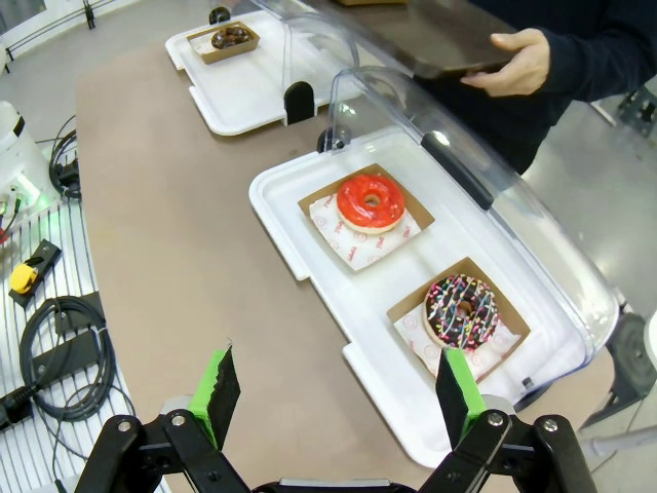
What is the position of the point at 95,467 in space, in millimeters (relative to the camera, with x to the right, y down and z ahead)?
(-58, 53, 68)

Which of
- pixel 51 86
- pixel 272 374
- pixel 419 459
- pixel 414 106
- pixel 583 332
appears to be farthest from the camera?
pixel 51 86

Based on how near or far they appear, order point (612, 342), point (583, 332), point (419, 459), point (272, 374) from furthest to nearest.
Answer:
point (612, 342)
point (272, 374)
point (419, 459)
point (583, 332)

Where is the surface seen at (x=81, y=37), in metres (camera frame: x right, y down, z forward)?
(-2.304, -2.022, 2.471)

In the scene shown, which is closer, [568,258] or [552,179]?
[568,258]

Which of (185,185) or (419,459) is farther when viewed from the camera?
(185,185)

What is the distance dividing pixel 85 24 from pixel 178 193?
3784mm

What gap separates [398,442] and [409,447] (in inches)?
0.91

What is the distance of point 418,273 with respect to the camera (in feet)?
1.573

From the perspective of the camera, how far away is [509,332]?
0.421 metres

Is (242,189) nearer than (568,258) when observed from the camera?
No

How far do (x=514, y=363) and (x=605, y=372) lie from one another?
0.189 metres

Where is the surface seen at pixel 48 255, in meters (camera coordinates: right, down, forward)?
(-0.579, 0.001, 0.613)

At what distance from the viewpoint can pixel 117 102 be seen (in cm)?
65.7

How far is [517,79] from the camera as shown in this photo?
33.1 centimetres

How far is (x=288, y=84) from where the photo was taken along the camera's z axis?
0.573m

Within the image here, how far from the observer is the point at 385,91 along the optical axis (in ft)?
1.276

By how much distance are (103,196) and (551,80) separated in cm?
66.7

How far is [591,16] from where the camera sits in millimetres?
359

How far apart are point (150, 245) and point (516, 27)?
2.061ft

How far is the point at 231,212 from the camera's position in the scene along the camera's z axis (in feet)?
1.710

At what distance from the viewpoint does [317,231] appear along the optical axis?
50.4 cm

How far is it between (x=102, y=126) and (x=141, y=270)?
37.2 cm
